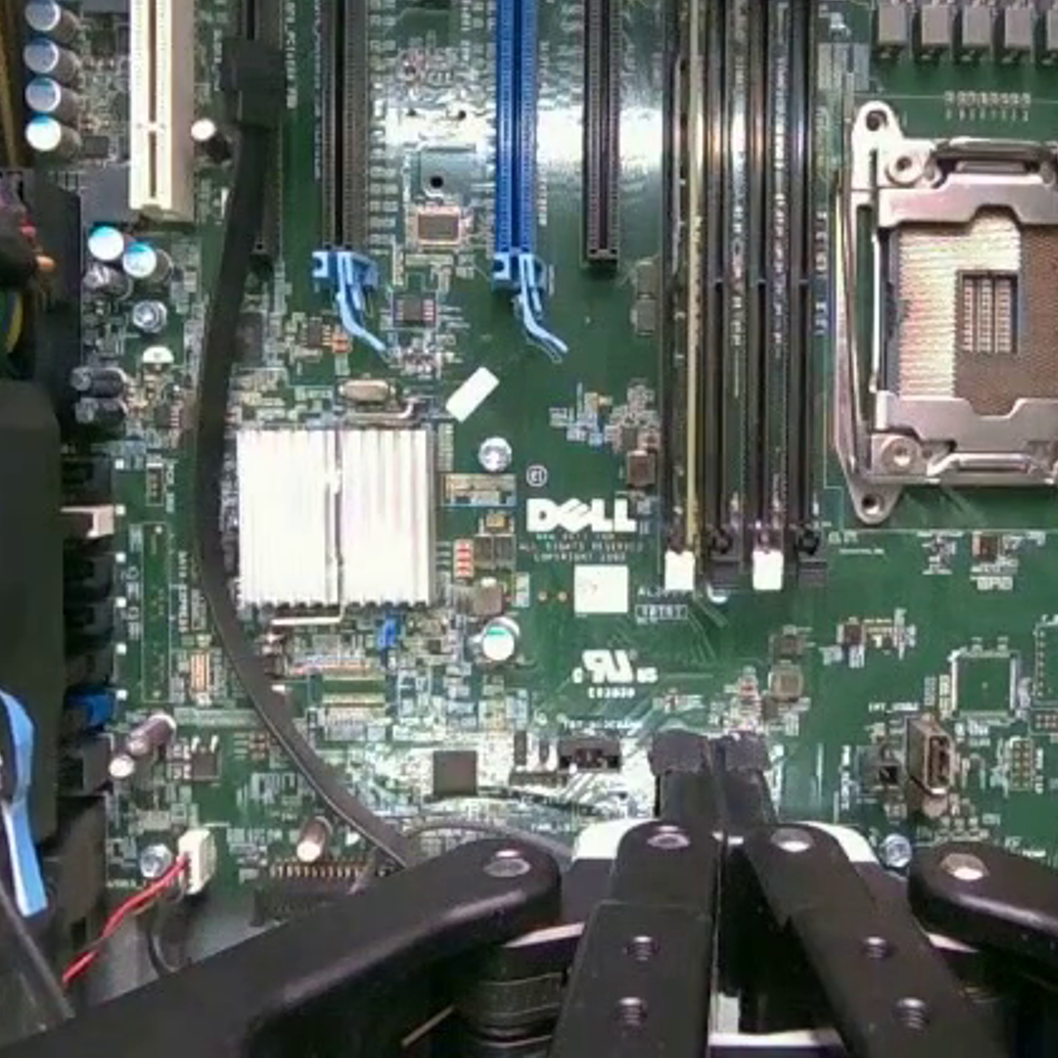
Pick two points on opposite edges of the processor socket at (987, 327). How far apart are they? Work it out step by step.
Physical size ≈ 8.4 cm
Endpoints: (987, 139), (987, 484)
Apparent size = 484 − 139 = 345 px
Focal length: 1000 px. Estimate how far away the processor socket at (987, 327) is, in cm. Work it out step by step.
Depth = focal length × physical size / apparent size = 1000 × 8.4 / 345 = 24.3 cm
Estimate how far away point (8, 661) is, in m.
0.193
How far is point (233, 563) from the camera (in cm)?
23.7
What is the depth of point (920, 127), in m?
0.245
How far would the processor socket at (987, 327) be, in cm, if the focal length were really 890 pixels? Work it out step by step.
Depth = focal length × physical size / apparent size = 890 × 8.4 / 345 = 21.7 cm
